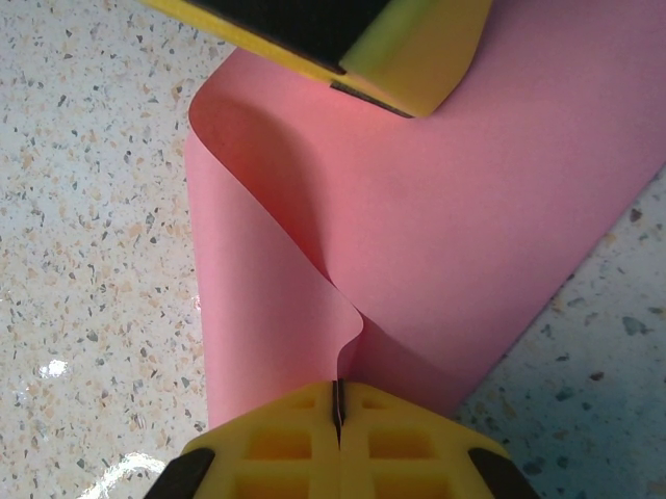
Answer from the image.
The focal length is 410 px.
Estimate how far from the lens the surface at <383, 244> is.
9.3 cm

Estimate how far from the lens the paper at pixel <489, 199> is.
8.5 cm

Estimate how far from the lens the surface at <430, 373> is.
8.9 cm

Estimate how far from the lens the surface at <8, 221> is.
13.9 cm

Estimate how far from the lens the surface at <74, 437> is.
12.7 cm

